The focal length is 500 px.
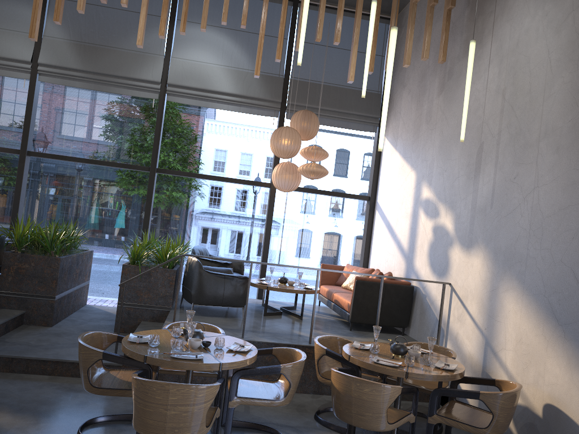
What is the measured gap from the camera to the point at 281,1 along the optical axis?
29.1 ft

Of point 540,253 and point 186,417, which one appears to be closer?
point 186,417

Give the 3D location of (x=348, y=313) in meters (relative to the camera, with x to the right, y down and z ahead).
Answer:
(0.80, 1.32, 6.83)

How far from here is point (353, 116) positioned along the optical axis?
354 inches

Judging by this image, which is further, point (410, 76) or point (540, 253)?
point (410, 76)

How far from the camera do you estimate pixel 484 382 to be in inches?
172

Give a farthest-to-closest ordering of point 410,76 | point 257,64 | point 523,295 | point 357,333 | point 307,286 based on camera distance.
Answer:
point 410,76, point 307,286, point 357,333, point 257,64, point 523,295

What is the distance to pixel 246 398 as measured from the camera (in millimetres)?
3911

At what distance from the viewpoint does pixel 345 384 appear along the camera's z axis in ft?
12.4

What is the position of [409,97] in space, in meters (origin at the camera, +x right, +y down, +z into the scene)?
(1.92, -1.91, 7.99)

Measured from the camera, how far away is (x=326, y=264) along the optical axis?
8788 millimetres

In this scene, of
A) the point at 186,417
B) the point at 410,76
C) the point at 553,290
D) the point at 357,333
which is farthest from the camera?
the point at 410,76

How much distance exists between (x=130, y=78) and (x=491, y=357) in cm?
687

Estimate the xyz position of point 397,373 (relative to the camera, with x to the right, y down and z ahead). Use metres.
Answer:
(0.88, 1.27, 4.08)

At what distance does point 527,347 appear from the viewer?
4.40 metres

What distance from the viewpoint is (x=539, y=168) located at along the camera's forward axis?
4540 mm

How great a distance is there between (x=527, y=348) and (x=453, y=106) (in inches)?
128

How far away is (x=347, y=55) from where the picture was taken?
902 centimetres

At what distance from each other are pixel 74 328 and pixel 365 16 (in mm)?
7056

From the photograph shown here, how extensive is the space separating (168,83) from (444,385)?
20.8ft

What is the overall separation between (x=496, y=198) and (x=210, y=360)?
3.32m

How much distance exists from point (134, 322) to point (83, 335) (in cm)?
273

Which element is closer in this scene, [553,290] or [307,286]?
[553,290]
